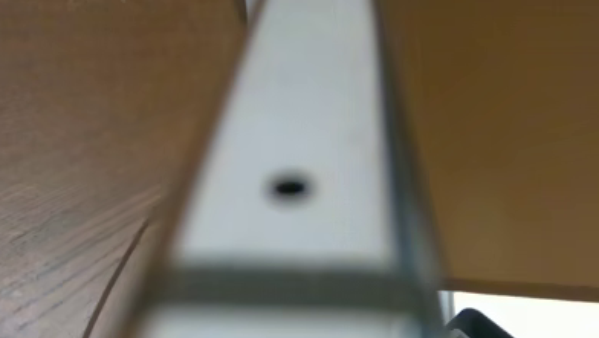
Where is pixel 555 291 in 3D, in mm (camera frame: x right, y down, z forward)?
(481, 230, 899)

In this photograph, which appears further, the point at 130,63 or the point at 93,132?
the point at 130,63

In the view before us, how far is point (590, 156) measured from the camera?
0.809 m

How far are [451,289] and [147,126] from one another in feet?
2.448

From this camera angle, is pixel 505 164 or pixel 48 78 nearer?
pixel 48 78

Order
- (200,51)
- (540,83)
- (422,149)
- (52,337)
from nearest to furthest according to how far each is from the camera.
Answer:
(52,337), (200,51), (540,83), (422,149)

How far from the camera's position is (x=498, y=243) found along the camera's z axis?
90.0 cm

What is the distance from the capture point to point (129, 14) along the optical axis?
0.365 m

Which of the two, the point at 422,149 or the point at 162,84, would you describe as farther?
the point at 422,149

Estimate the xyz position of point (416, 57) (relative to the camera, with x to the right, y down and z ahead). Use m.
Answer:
(0.199, -0.189, 0.829)

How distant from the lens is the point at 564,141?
2.658 feet

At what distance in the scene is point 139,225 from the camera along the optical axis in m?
0.367

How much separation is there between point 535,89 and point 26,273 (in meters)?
0.772

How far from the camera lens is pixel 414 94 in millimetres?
849

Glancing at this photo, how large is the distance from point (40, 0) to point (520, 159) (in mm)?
769

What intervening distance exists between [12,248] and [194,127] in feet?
0.676

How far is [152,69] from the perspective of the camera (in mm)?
389

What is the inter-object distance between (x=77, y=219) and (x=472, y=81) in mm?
687

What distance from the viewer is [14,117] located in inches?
10.56

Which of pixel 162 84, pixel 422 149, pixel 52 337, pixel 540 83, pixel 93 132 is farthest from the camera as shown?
pixel 422 149

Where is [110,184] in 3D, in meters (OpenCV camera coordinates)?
(-0.125, 0.010, 0.340)

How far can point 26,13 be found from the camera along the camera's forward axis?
278 millimetres

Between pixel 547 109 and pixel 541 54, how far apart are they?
0.092 metres
